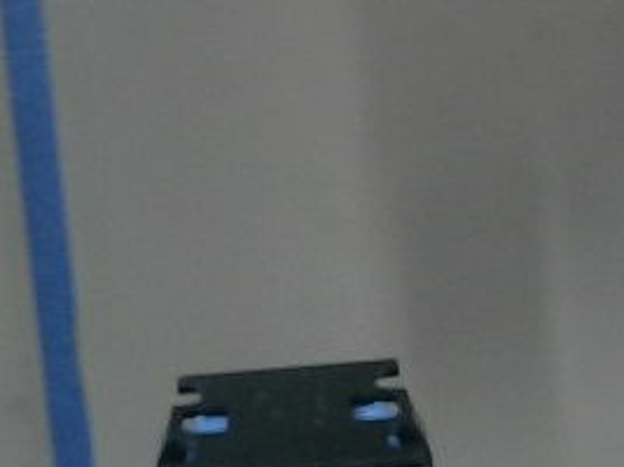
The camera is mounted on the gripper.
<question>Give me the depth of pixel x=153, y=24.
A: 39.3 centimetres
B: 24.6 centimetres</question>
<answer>B</answer>
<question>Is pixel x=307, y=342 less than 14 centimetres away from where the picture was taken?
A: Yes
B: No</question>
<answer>B</answer>
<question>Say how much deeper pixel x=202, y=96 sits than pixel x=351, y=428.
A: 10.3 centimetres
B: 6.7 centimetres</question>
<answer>A</answer>
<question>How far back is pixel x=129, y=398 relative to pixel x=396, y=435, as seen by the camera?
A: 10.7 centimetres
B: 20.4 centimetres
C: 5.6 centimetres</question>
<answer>A</answer>
